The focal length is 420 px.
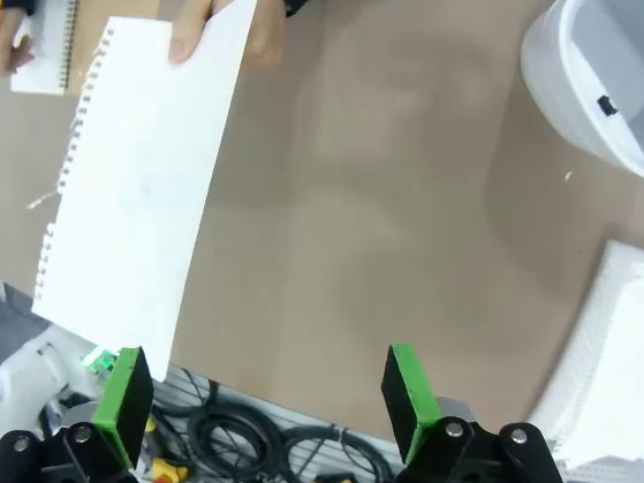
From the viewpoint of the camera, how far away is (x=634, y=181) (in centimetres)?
30.5

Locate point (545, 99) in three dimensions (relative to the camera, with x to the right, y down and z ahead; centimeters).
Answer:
(17.3, -11.0, 27.9)

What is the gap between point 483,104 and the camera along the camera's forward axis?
328mm

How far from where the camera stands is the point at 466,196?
35.9 centimetres

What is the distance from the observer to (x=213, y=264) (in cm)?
45.9

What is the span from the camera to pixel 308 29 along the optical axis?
1.138 feet

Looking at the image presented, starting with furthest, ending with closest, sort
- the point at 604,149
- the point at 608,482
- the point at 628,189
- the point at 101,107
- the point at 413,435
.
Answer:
the point at 608,482 → the point at 628,189 → the point at 101,107 → the point at 604,149 → the point at 413,435

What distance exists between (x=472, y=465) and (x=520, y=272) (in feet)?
1.041

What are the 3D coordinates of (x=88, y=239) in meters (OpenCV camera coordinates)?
(-0.139, -0.002, 0.224)

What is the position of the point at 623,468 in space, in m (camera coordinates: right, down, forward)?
(0.391, 0.282, 0.375)

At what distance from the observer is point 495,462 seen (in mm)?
86

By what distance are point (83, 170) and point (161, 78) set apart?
0.250 feet

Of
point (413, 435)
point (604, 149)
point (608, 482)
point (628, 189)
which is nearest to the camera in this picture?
point (413, 435)

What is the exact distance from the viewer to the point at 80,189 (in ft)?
0.755

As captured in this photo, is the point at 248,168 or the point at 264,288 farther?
the point at 264,288

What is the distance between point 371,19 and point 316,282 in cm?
26.2

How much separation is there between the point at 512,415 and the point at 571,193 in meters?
0.255

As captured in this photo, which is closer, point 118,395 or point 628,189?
point 118,395

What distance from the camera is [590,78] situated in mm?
292

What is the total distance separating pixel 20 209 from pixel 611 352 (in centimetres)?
80.7

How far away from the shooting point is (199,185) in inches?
7.36

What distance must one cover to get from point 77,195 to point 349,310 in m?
0.288

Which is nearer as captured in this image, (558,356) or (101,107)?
(101,107)
